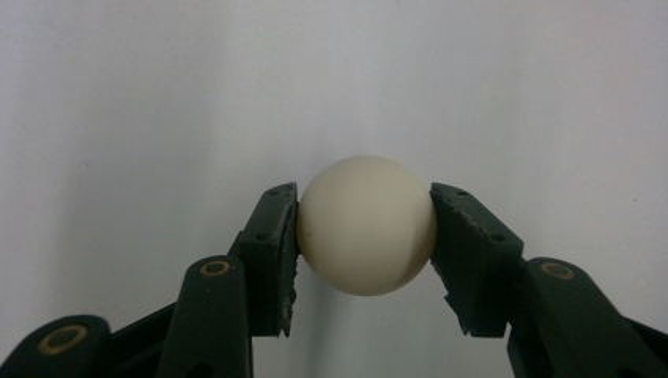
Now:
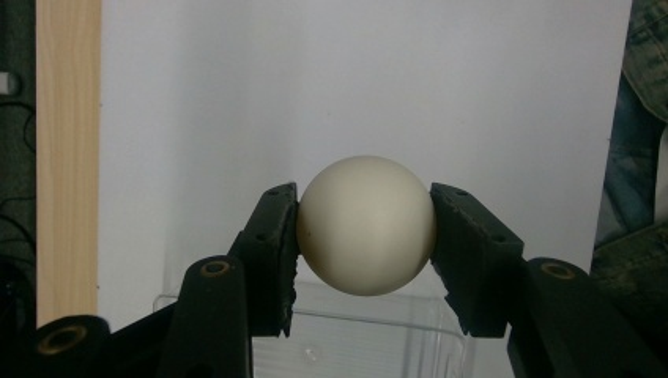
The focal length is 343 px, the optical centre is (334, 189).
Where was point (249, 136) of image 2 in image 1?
[176, 225]
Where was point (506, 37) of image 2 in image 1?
out of view
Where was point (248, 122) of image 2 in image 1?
[174, 192]
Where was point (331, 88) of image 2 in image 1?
[373, 127]
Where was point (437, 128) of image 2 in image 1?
[584, 217]
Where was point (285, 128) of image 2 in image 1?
hidden
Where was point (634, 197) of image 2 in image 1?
out of view
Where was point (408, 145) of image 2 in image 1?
[531, 251]
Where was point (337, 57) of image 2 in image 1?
[387, 62]
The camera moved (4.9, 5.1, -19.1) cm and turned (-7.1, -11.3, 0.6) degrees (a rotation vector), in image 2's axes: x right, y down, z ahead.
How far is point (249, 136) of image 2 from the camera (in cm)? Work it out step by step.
Same point in image 1: (176, 225)
Lens distortion: small
Corrected for the turn = (176, 225) rotated by (7.1, 11.3, -0.6) degrees = (253, 182)
Disparity in y = 182 - 136 = 46 px
Pixels from centre = 182 - 189 = -7 px
Depth = (focal length × move down - pixels from centre × move ahead) / disparity = (343 × 5.1 - (-7) × (-19.1)) / 46 = (1749.3 - 133.7) / 46 = 1615.6 / 46 = 35.1 cm
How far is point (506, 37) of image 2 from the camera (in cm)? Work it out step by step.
Same point in image 1: out of view, so can't triangulate
Depth ≈ 31.0 cm
